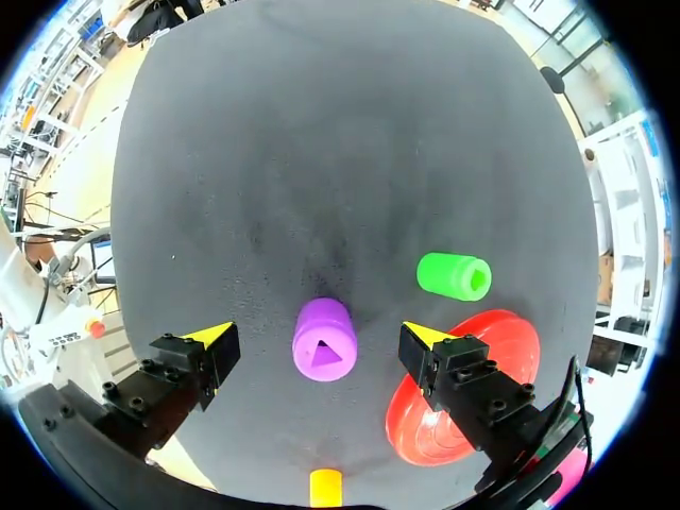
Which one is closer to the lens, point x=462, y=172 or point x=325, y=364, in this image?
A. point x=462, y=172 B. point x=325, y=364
B.
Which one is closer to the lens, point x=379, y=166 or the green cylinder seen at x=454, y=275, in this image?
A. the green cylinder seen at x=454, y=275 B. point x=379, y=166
A.
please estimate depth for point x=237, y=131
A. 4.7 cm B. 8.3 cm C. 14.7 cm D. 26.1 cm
C.
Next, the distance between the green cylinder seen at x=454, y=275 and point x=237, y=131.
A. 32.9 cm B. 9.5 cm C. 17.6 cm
C.
